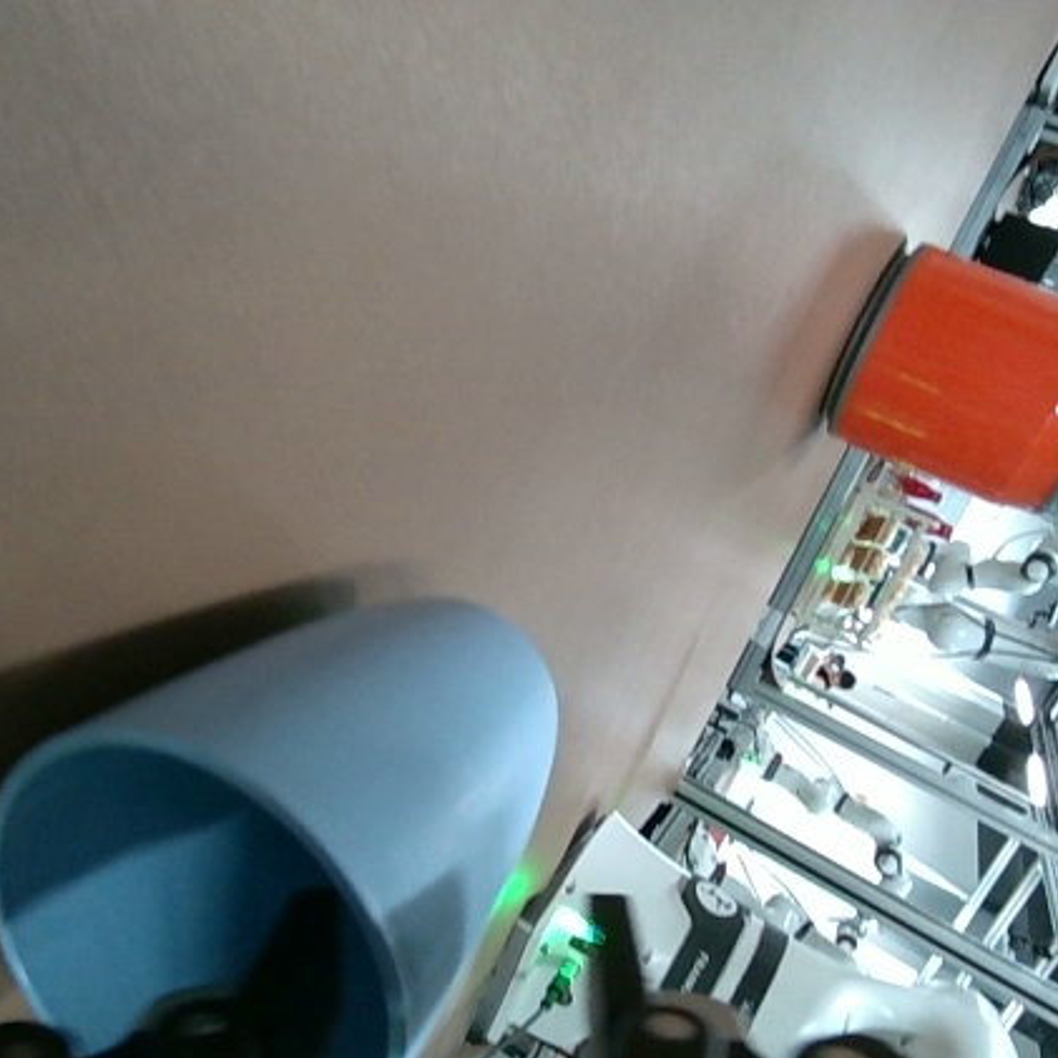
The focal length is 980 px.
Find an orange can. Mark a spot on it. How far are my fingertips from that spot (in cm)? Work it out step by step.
Where the fingertips would meet: pixel (461, 982), depth ≈ 16.4 cm
Orange can: pixel (976, 378), depth ≈ 78.8 cm
Ahead = object depth - fingertip depth = 78.8 - 16.4 = 62.4 cm
Right of the fingertips ≈ 37.9 cm
Down from the fingertips ≈ -25.4 cm
Straight-line distance = √(ahead² + right² + down²) = √(62.4² + 37.9² + (-25.4)²) = 77.3 cm
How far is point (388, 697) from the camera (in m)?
0.159
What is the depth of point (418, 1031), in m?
0.137
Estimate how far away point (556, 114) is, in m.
0.204
